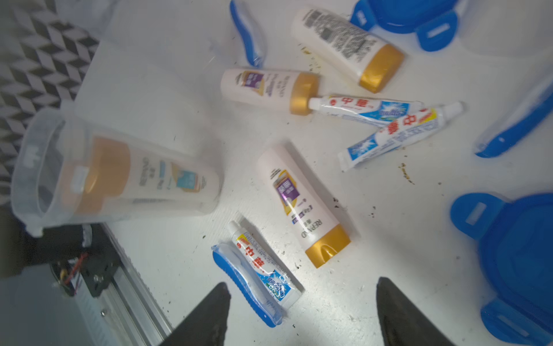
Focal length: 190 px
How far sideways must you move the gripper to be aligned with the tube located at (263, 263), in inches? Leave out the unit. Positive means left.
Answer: 1
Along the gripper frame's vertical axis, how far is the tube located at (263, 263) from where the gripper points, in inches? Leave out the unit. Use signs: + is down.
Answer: 3
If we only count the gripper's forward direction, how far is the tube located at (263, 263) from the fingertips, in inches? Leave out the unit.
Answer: 3
